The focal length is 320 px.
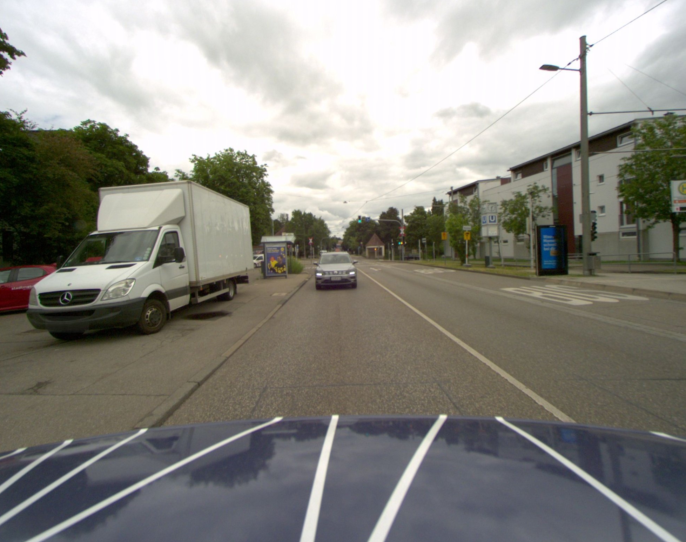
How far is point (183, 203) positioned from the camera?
24.9 ft

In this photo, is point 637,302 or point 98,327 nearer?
point 98,327

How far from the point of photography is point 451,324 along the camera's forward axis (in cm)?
732

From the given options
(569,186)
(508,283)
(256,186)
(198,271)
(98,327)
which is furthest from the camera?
(256,186)

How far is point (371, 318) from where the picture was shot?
817 cm

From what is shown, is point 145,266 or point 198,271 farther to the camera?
point 198,271

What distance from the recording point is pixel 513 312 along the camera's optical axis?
28.0 ft

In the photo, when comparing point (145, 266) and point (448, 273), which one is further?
point (448, 273)

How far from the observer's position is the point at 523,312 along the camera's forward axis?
867 cm

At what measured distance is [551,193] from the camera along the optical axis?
3313 cm

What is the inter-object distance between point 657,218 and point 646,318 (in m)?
19.9

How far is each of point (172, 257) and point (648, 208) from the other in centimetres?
2808

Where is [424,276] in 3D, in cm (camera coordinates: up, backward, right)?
(-37, -2129, 531)

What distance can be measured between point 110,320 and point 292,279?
15.0m

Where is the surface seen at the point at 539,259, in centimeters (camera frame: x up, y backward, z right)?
(57, -1487, 895)

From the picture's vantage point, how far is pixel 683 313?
773 cm

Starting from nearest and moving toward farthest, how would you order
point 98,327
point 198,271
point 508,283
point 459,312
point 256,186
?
point 98,327 < point 198,271 < point 459,312 < point 508,283 < point 256,186

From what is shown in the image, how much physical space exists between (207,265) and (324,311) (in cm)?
345

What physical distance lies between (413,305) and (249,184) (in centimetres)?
3896

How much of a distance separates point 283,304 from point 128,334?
17.0ft

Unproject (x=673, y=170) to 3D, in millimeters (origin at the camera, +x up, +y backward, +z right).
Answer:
(6203, -19986, 20346)

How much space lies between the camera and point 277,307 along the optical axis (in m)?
10.0

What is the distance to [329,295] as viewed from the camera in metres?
12.8
